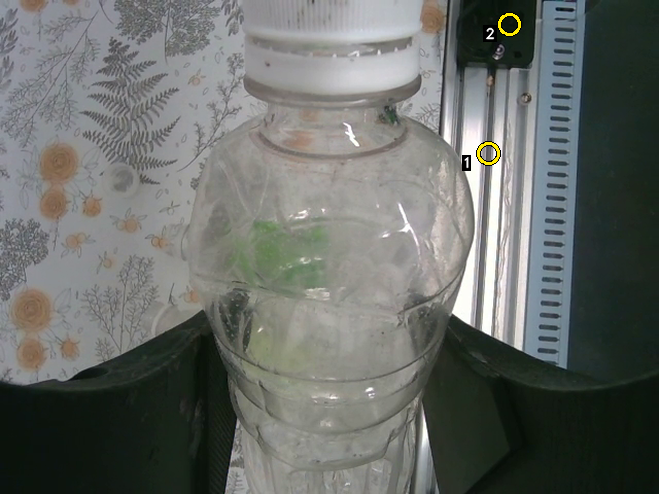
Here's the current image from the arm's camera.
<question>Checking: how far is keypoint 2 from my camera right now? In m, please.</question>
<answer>0.377 m</answer>
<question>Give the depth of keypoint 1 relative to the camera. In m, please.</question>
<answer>0.384 m</answer>
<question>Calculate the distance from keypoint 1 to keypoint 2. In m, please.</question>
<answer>0.123 m</answer>
